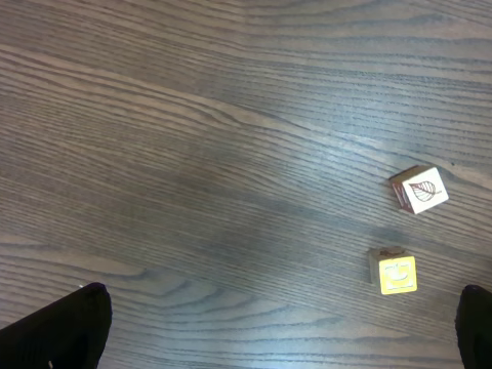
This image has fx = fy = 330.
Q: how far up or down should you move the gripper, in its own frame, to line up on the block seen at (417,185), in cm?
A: 4.5 centimeters down
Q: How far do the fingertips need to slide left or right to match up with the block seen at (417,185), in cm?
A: 11.2 centimeters right
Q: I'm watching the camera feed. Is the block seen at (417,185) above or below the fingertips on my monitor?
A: above
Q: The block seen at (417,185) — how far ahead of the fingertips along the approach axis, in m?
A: ~0.170 meters
